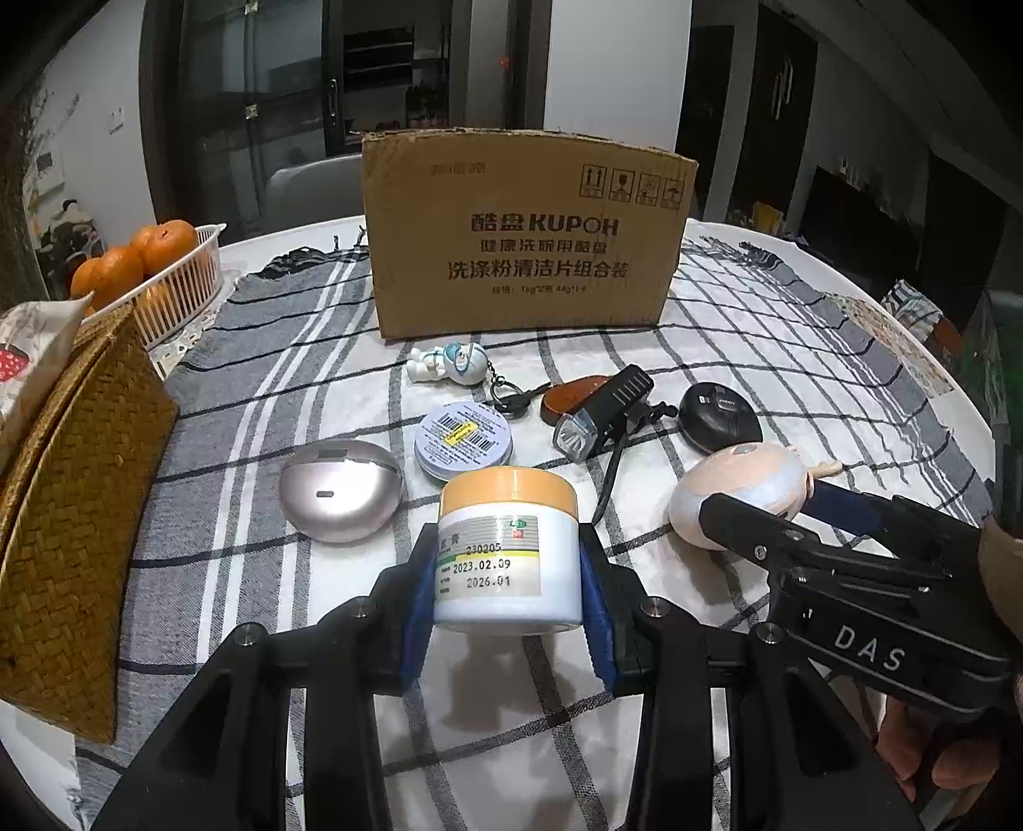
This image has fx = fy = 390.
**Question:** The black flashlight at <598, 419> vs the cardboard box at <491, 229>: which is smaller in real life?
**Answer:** black flashlight

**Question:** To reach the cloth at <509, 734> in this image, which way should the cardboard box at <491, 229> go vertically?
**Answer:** down

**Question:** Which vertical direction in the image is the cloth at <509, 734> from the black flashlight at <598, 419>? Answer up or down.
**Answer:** down

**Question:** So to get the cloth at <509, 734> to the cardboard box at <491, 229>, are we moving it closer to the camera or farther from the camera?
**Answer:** farther

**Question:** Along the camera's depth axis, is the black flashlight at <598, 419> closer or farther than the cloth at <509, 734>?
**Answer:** farther

